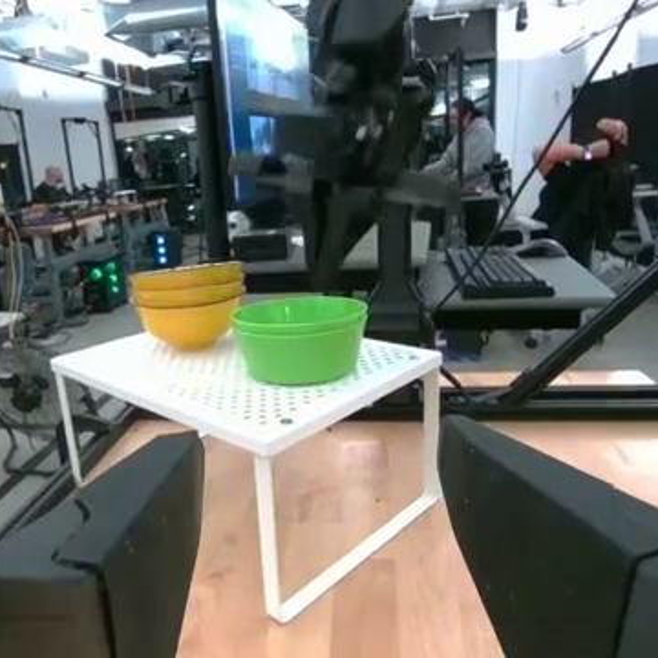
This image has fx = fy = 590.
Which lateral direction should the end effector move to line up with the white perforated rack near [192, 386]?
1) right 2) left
2
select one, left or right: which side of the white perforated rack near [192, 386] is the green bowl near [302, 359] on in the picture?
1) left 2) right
2
